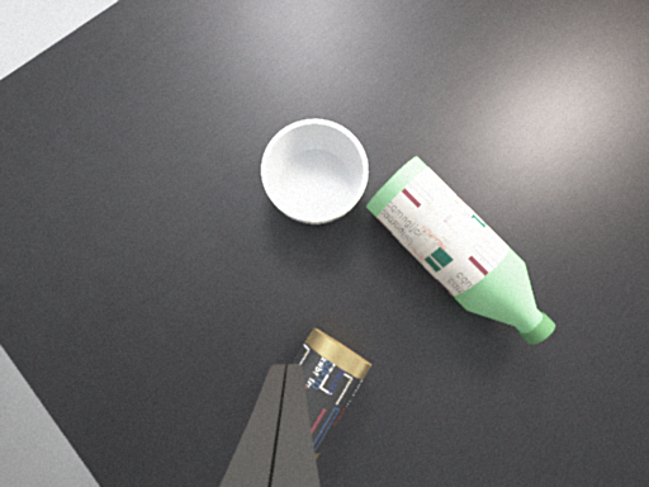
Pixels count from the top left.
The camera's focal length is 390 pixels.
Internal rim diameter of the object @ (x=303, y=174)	9.6 cm
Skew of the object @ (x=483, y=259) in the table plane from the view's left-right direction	47 deg
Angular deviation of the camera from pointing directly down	9 deg
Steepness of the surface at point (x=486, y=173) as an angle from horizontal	0 deg
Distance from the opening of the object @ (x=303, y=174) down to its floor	4.2 cm
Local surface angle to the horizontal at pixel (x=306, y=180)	0 deg
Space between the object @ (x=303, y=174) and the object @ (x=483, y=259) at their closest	1.0 cm
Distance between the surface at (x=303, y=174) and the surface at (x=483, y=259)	20.3 cm
